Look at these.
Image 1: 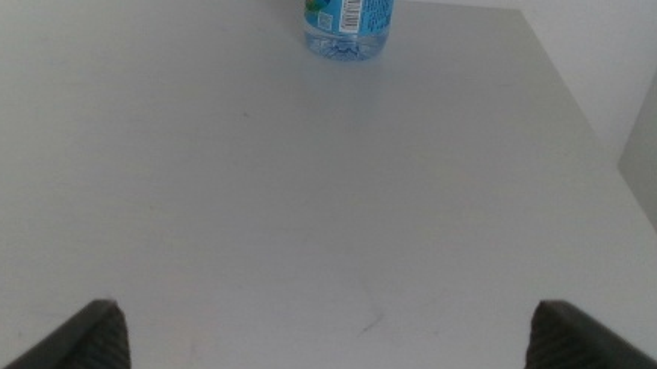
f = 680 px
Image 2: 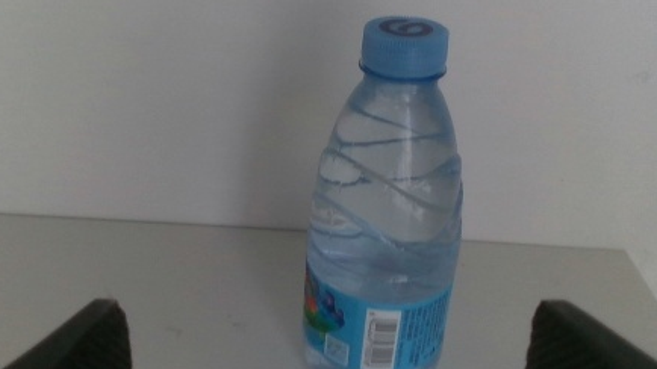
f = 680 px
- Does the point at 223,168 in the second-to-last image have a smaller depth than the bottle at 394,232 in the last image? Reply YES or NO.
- NO
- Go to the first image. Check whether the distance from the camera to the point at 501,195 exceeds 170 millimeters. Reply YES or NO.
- YES
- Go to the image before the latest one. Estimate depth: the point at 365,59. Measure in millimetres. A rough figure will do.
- Approx. 522 millimeters
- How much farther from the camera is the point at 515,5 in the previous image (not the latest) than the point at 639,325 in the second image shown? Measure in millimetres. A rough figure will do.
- 253 millimeters
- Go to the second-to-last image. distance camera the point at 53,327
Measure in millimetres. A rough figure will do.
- Approx. 296 millimeters
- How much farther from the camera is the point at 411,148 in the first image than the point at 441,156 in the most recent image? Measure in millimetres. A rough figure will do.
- 165 millimeters
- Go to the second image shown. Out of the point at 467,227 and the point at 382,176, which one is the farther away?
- The point at 467,227
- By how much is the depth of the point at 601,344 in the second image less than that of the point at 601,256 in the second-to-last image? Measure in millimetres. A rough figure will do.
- 278 millimeters
